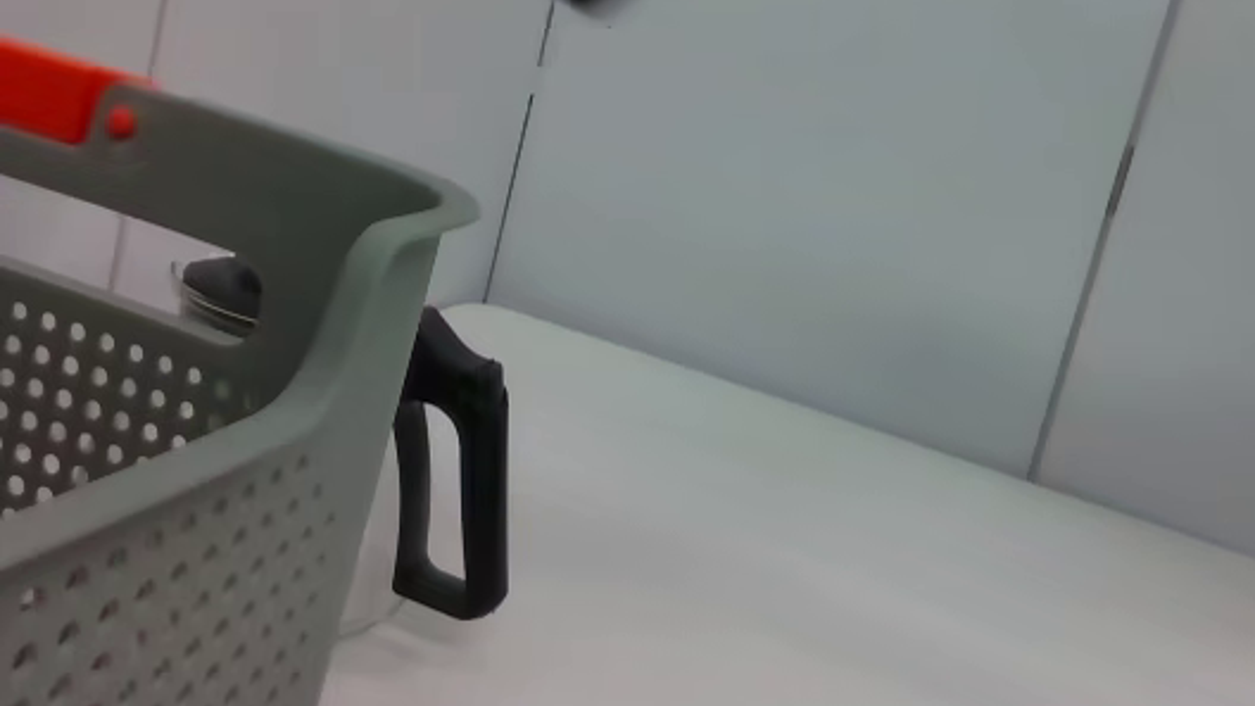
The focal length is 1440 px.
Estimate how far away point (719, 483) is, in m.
0.769
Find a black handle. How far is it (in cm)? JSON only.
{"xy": [452, 381], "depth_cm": 50.1}
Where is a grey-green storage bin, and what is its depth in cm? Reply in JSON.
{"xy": [186, 467], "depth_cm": 25.9}
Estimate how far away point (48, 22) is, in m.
0.559
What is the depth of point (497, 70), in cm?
94.0
